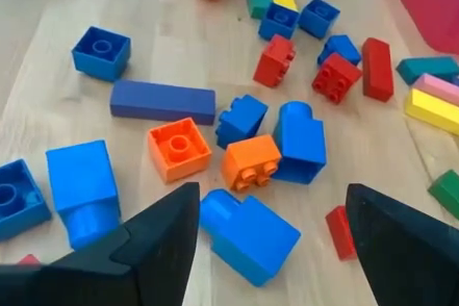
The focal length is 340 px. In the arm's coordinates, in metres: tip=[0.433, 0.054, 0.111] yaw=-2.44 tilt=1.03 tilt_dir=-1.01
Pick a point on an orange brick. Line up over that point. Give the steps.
Orange brick: pixel (251, 160)
Going straight down, the gripper lands at: (218, 294)
Offset right in the image ≈ 0.012 m
Offset up in the image ≈ 0.073 m
Image right, in the arm's axes = (cos(yaw), sin(yaw)) = (cos(-2.44), sin(-2.44)) = (-0.764, -0.645)
Image up, in the arm's axes = (-sin(yaw), cos(yaw)) = (0.645, -0.764)
Move = offset right × image right + offset up × image up = 0.012 × (-0.764, -0.645) + 0.073 × (0.645, -0.764) = (0.038, -0.064) m
Goal = tip + move = (0.433, 0.054) + (0.038, -0.064) = (0.471, -0.010) m
Distance to move = √(0.038² + (-0.064)²) = 0.074 m
Lined up already (within 0.02 m)? 0.074 ≥ 0.02, so no
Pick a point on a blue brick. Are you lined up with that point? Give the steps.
Blue brick: pixel (250, 234)
Going straight down, the gripper lands at: (218, 294)
Offset right in the image ≈ 0.012 m
Offset up in the image ≈ 0.025 m
Image right, in the arm's axes = (cos(yaw), sin(yaw)) = (cos(-2.44), sin(-2.44)) = (-0.764, -0.645)
Image up, in the arm's axes = (-sin(yaw), cos(yaw)) = (0.645, -0.764)
Move = offset right × image right + offset up × image up = 0.012 × (-0.764, -0.645) + 0.025 × (0.645, -0.764) = (0.007, -0.027) m
Goal = tip + move = (0.433, 0.054) + (0.007, -0.027) = (0.440, 0.027) m
Distance to move = √(0.007² + (-0.027)²) = 0.028 m
Lined up (within 0.02 m)? 0.028 ≥ 0.02, so no
